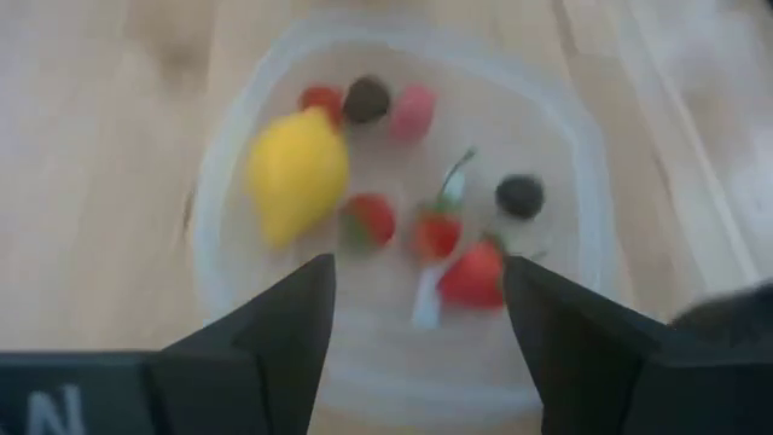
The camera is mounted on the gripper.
L/R of the tupperware at x=224, y=181 w.r.t. gripper ... left
the tupperware at x=224, y=181 axial distance ahead of gripper ... 9.7 cm
